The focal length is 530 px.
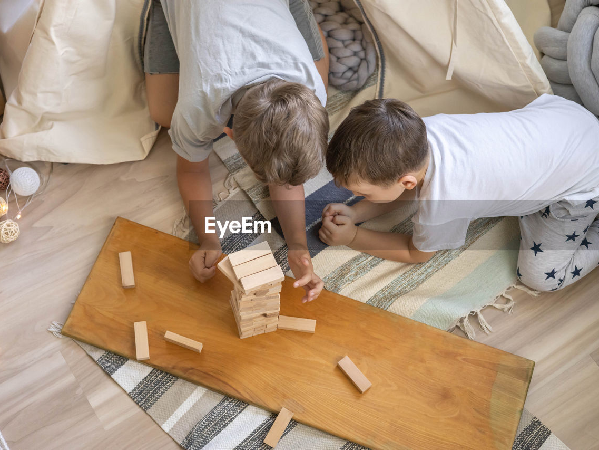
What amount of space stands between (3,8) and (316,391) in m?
1.08

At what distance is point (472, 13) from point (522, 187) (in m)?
0.38

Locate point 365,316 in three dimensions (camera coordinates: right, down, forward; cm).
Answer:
(13, 18, 107)

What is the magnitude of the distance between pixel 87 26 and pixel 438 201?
2.60 feet

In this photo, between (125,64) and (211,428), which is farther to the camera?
(125,64)

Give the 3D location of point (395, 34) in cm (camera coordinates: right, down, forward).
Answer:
(21, -43, 120)

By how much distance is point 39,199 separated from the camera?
1188 mm

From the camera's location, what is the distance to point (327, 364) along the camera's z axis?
40.1 inches

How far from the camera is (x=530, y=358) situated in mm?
1091

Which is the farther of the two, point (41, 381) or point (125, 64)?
point (125, 64)

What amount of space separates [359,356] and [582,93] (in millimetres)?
752

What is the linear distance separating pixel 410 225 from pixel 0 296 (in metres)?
0.88

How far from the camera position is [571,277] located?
1119 millimetres

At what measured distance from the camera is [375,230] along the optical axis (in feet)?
3.90

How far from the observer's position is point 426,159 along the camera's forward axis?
0.92 metres

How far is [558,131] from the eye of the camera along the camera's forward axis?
992 mm

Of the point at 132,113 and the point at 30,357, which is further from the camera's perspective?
the point at 132,113

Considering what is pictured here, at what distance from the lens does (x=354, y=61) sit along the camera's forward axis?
50.4 inches

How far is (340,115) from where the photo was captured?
1297 mm

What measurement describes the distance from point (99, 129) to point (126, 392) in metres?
0.59

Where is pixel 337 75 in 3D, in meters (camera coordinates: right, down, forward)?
(0.09, -0.36, 1.29)
